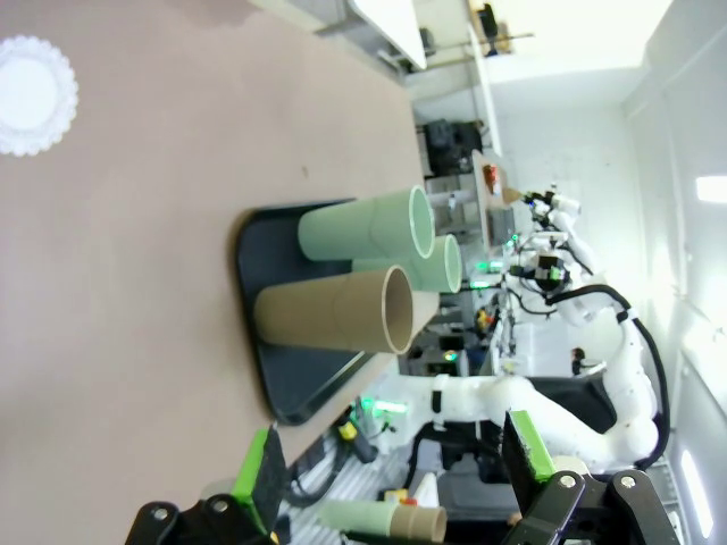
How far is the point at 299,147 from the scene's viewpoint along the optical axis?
1.798ft

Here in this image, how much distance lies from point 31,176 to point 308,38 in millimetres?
504

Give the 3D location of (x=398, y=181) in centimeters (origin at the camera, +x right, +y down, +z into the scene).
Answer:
(7.8, -21.6, 89.6)

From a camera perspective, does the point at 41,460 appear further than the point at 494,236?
No

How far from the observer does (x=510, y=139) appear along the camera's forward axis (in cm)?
458.5

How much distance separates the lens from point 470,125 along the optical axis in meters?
3.291

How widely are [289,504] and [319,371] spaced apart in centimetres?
32.9

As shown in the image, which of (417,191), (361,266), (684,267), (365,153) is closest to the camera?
(417,191)

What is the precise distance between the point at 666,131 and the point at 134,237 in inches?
168.34

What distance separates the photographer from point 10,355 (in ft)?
0.667

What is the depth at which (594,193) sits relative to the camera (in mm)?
4255

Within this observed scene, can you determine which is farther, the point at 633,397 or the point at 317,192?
the point at 633,397

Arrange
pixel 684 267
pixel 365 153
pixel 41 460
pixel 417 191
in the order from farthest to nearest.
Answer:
pixel 684 267 → pixel 365 153 → pixel 417 191 → pixel 41 460

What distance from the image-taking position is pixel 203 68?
384 millimetres

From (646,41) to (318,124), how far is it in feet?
13.714

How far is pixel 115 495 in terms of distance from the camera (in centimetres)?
26.1

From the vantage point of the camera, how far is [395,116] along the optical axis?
92.1 centimetres

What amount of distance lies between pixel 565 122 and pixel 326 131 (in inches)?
183.25

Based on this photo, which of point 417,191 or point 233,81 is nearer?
point 233,81

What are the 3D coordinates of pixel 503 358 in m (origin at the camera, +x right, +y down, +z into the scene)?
(0.853, 0.476, 2.395)

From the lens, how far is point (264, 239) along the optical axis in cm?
47.0

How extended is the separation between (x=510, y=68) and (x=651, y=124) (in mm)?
1621

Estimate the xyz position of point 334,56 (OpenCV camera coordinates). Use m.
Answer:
(-0.050, -0.395, 0.663)
